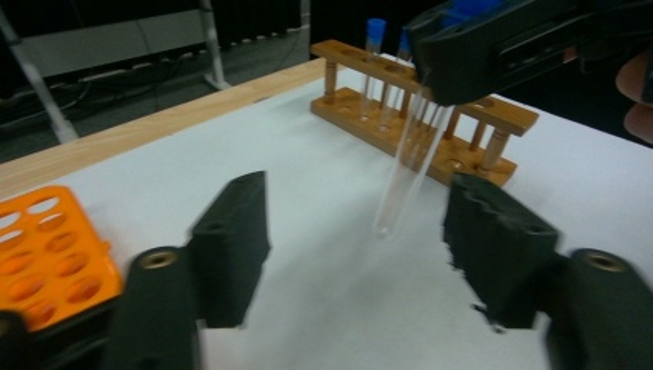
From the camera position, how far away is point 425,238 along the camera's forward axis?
283 mm

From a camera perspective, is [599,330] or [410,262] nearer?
[599,330]

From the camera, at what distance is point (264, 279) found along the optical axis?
0.810 ft

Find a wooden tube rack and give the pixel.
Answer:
(462,116)

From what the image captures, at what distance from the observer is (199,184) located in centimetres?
32.2

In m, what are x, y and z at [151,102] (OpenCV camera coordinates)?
(-0.883, -0.420, 1.690)

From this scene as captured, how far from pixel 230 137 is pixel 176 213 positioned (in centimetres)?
12.3

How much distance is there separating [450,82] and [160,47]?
1.807 m

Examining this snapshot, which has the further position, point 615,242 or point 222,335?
point 615,242

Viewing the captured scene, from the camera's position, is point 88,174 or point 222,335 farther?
point 88,174

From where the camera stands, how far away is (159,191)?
31.2 cm

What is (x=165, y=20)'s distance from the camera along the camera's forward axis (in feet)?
5.020

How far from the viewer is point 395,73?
33.6cm

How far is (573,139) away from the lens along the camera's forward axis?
0.414 meters

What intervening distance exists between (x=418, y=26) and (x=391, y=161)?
262 millimetres

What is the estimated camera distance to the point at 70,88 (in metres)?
1.715

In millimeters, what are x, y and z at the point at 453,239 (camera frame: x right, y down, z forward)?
(37, 16, 96)

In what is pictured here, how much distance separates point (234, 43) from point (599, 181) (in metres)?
2.315
